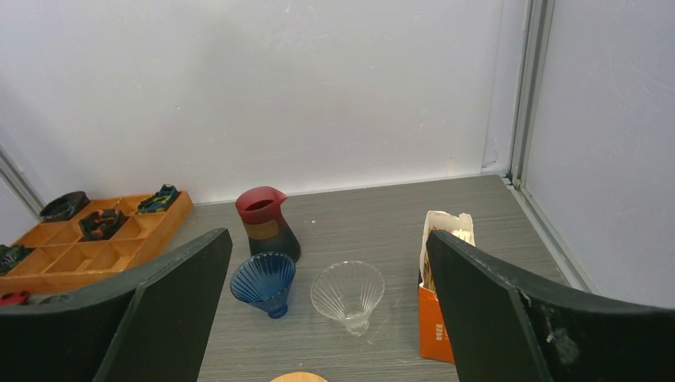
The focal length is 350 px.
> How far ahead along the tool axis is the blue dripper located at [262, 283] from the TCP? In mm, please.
~148 millimetres
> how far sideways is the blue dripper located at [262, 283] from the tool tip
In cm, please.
10.3 centimetres to the left
